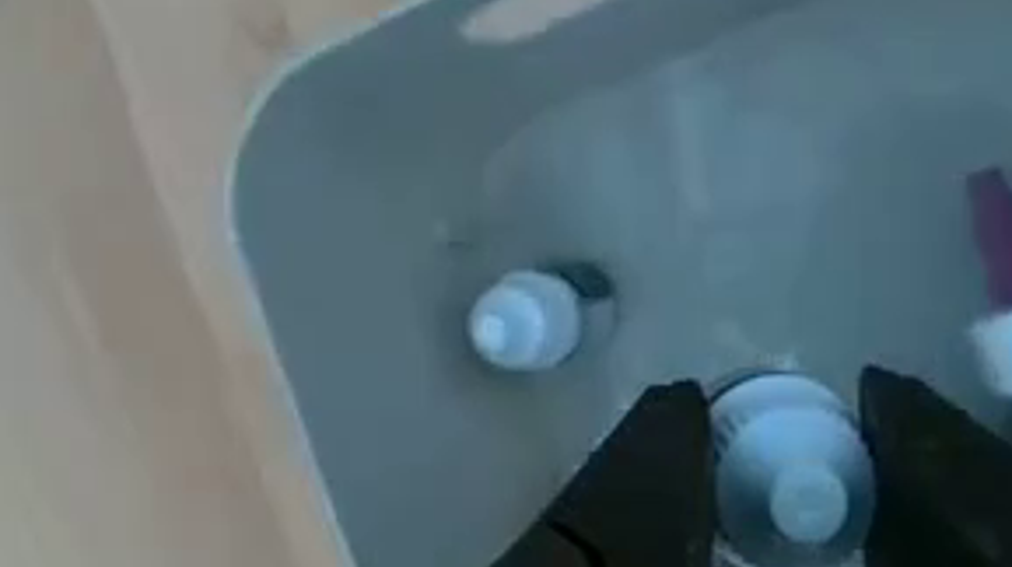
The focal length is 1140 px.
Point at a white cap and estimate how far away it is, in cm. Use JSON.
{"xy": [523, 323], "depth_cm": 20.0}
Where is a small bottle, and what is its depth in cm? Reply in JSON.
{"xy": [793, 477], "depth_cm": 9.2}
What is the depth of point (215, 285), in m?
0.262
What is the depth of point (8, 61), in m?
0.275
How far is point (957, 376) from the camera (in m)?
0.219
